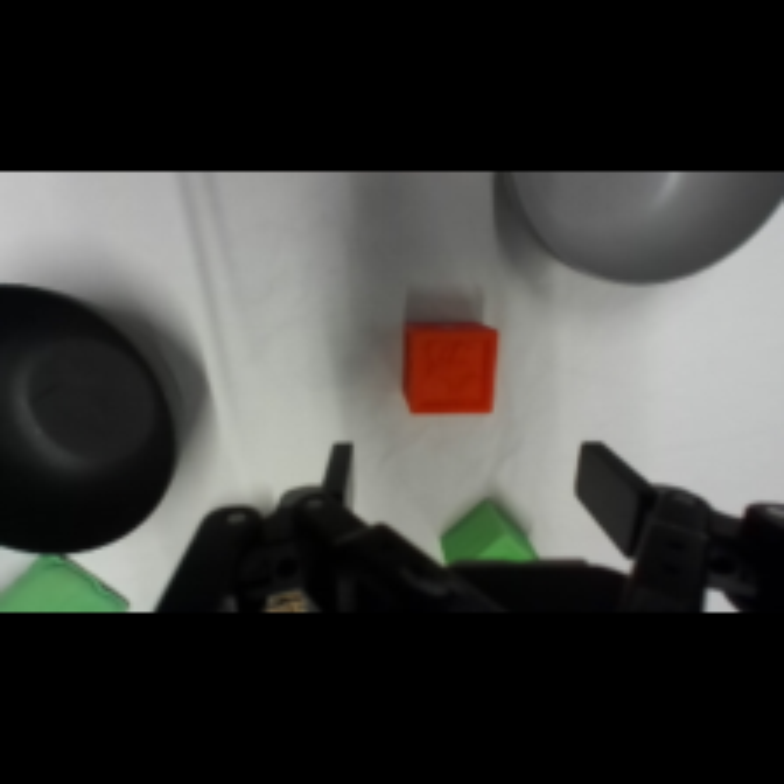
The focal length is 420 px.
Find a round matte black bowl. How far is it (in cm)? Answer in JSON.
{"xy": [89, 446], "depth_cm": 32.5}
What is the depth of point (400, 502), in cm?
34.8
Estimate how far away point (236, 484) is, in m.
0.339
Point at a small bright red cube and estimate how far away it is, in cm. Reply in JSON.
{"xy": [449, 369], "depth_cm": 27.3}
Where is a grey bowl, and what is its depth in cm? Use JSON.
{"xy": [628, 225], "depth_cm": 30.2}
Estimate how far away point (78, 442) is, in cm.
32.4
